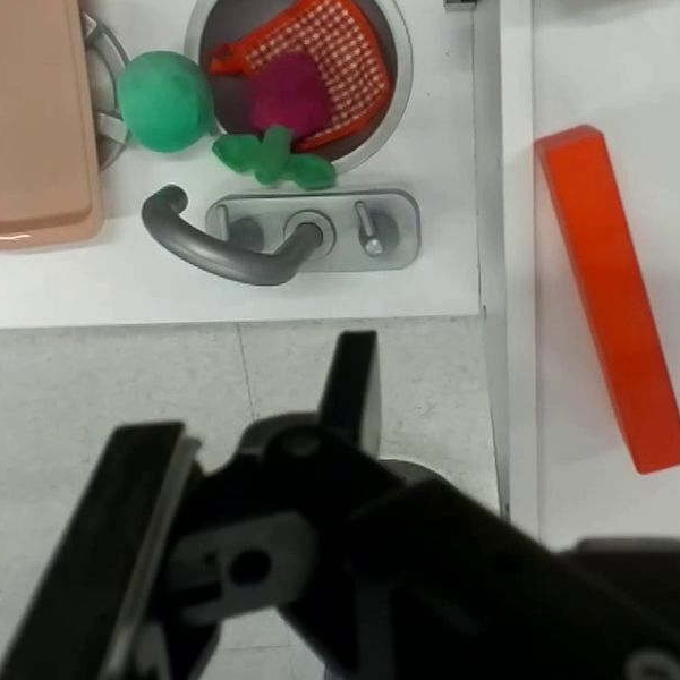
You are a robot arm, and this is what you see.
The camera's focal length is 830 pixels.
Camera distance of the toy sink?
A) 25 centimeters
B) 59 centimeters
C) 38 centimeters
B

how big is the orange block lengthwise
A) 14 centimeters
B) 19 centimeters
C) 10 centimeters
C

What's the distance to the grey tap from the camera position?
A) 47 centimeters
B) 27 centimeters
C) 16 centimeters
D) 10 centimeters
A

What does the green ball measure across?
A) 12 centimeters
B) 6 centimeters
B

What's farther from the viewpoint: the green ball or the orange block?
A) the orange block
B) the green ball
B

Please tell me the depth of the red checked cloth as seen from the camera.
A) 62 centimeters
B) 164 centimeters
C) 100 centimeters
A

